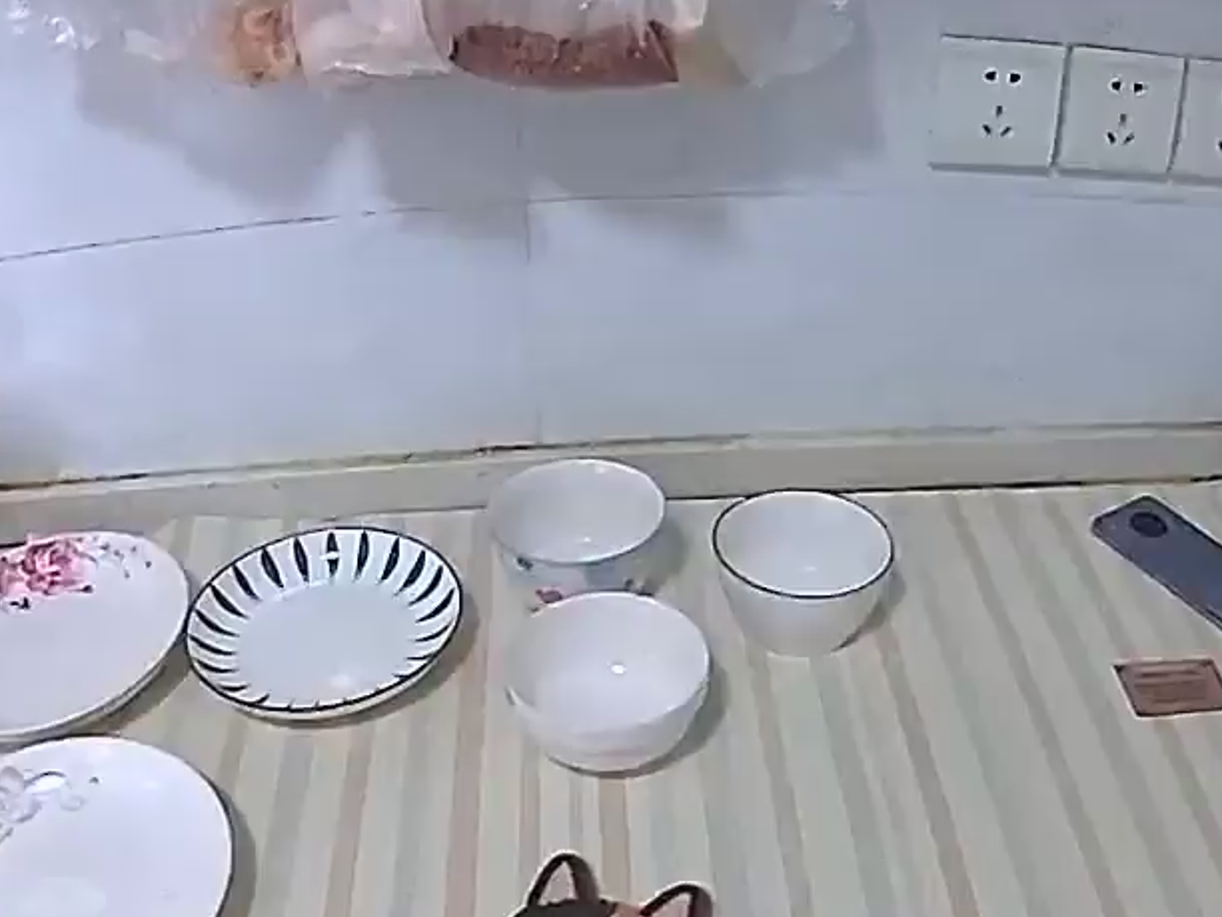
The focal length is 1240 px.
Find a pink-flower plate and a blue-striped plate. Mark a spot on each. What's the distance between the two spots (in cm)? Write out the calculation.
Pink-flower plate: at (46, 632), depth ≈ 79.4 cm
Blue-striped plate: at (320, 622), depth ≈ 79.2 cm
Gap across the image ≈ 19.9 cm
Depth gap = 79.4 − 79.2 = 0.2 cm
Straight-line distance = √(gap across the image² + depth gap²) = √(19.9² + 0.2²) = 19.9 cm
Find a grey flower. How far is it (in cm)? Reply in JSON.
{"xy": [0, 802], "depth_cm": 66.4}
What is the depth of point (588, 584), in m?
0.748
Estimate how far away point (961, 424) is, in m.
0.870
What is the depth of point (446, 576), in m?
0.799
